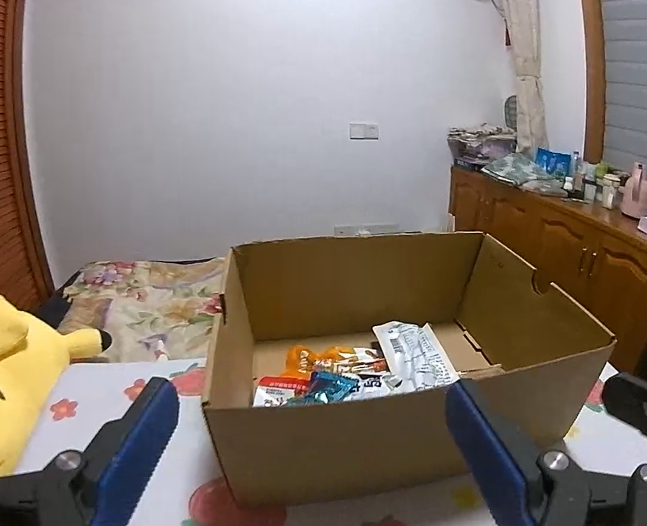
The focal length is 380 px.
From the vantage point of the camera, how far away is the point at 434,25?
6.078ft

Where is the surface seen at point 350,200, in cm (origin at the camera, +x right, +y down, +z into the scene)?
(15.9, -36.9, 218.1)

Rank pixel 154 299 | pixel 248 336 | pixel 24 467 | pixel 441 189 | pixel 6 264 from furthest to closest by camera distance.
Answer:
1. pixel 441 189
2. pixel 154 299
3. pixel 6 264
4. pixel 248 336
5. pixel 24 467

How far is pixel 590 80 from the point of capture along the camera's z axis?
1.388 metres

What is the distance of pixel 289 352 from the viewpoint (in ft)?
1.331

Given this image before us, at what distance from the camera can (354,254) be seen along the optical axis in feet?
1.370

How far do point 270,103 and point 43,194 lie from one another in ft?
4.638

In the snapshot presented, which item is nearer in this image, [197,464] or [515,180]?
[197,464]

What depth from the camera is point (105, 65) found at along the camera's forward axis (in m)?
1.546

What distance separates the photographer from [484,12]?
6.104ft

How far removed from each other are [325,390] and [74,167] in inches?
82.16

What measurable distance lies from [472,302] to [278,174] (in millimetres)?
1725

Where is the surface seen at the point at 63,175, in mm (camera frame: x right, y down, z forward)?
(-1459, -514, 1705)

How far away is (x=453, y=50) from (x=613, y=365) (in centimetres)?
191.8

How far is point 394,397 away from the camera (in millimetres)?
194

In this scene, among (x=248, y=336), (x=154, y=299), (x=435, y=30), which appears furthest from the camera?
(x=435, y=30)

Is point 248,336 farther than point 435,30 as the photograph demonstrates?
No

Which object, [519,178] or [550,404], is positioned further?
[519,178]

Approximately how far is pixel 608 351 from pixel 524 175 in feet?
5.736

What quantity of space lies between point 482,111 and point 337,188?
108.8 centimetres

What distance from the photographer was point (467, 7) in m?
1.833

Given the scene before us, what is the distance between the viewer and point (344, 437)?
0.205 meters

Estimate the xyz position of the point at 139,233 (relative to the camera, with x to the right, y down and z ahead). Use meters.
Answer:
(-1.047, -0.175, 1.951)
